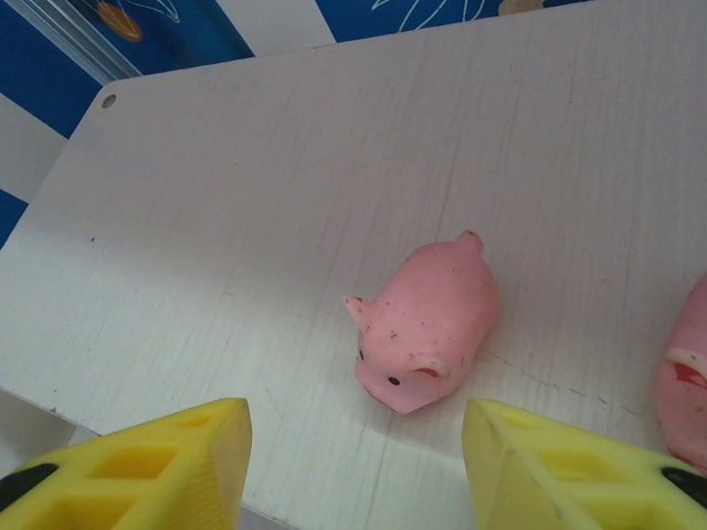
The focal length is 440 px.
(1) which one is more distant the surface at [556, 19] or the surface at [639, 432]
Solution: I think the surface at [556, 19].
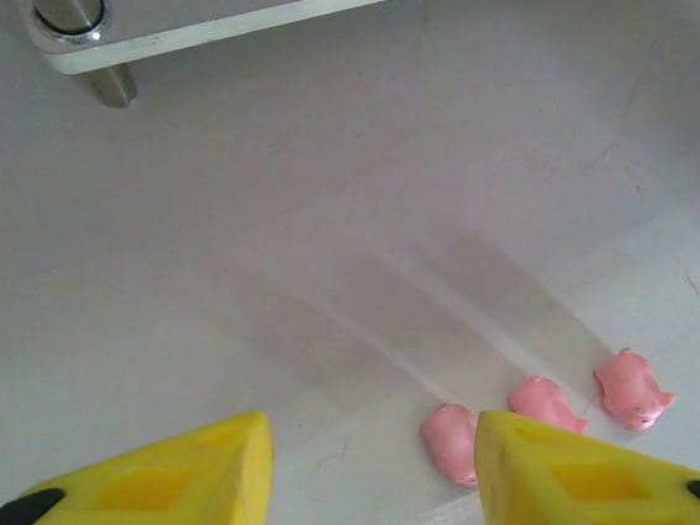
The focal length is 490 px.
(2) which one is more distant the surface at [479, 381] or the surface at [506, 19]
Solution: I think the surface at [506, 19].
